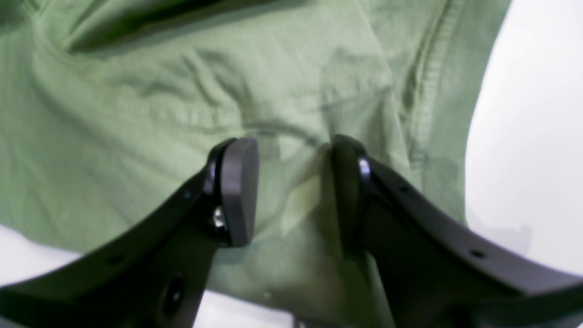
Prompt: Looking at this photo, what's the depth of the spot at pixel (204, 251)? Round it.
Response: About 0.08 meters

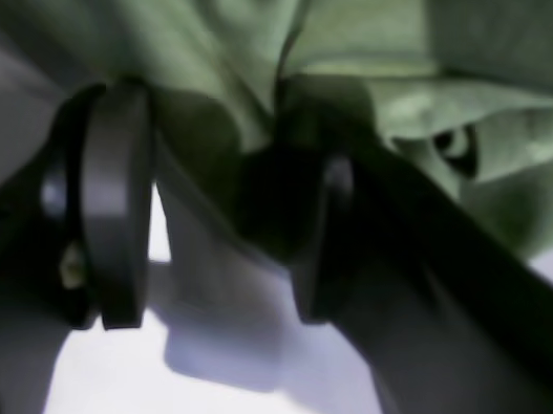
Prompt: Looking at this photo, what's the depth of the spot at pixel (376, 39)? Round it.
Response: About 0.10 meters

